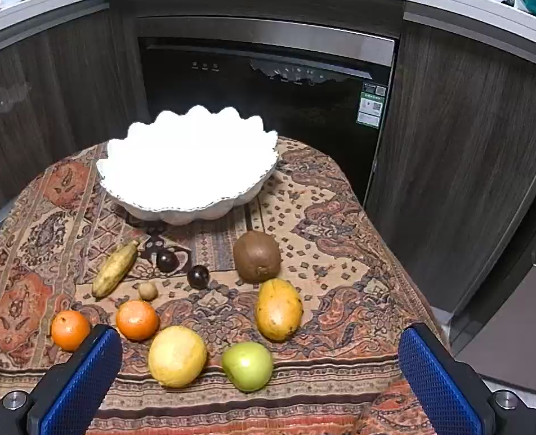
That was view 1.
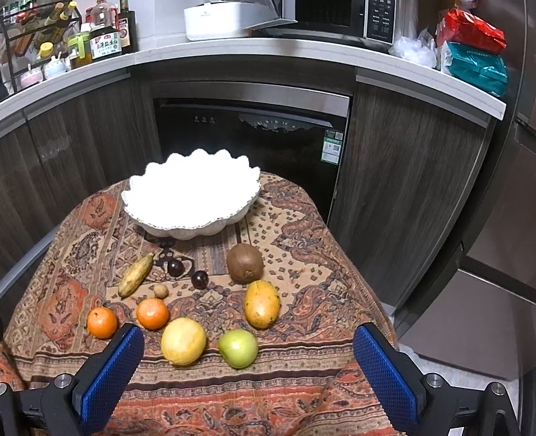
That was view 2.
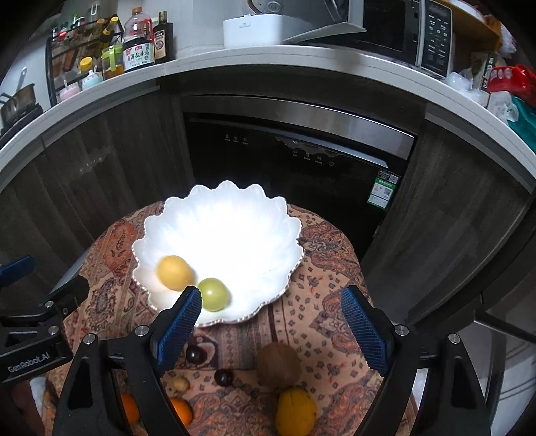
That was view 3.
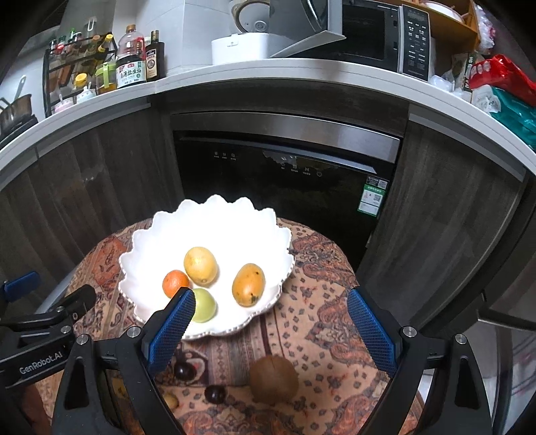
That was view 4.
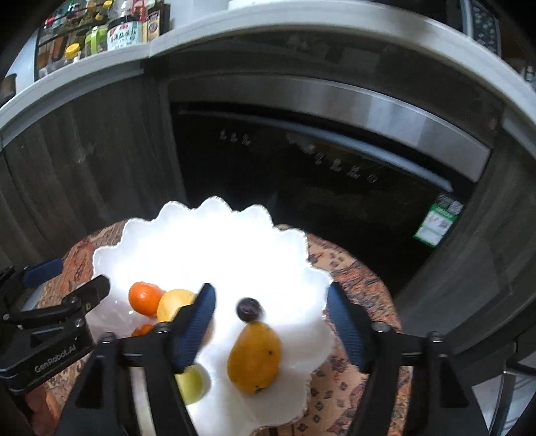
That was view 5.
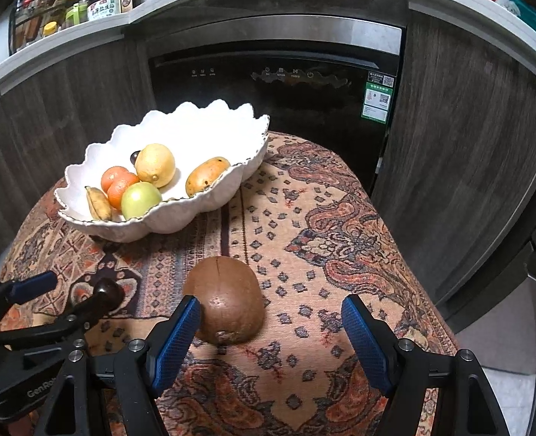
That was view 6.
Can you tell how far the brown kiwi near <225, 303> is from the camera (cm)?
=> 12.8 cm.
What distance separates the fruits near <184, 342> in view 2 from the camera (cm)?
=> 27.0 cm.
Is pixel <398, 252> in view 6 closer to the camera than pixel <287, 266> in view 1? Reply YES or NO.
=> YES.
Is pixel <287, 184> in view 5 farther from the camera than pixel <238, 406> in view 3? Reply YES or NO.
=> YES.
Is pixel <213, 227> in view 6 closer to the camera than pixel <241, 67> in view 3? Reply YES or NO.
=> YES.
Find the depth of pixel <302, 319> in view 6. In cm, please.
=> 16.1 cm.
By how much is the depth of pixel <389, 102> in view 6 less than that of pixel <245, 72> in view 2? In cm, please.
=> 27.1 cm.
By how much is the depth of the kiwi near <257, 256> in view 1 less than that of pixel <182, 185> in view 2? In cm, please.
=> 19.8 cm.
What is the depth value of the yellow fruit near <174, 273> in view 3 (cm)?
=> 26.6 cm.
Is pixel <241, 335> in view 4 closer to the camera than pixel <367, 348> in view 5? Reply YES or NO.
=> NO.
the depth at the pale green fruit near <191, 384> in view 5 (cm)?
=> 13.4 cm.
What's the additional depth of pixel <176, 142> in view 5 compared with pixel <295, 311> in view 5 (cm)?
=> 24.7 cm.
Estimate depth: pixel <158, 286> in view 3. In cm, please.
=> 28.7 cm.
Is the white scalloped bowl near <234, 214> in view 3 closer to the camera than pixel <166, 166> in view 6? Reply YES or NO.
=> NO.
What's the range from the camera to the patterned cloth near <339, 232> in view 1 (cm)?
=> 48.2 cm.
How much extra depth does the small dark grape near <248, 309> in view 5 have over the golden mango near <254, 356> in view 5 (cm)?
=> 4.4 cm.
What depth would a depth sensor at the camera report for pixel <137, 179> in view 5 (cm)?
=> 43.9 cm.
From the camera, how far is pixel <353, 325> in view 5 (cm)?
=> 7.7 cm.
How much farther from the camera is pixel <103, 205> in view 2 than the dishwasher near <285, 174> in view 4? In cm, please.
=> 10.1 cm.
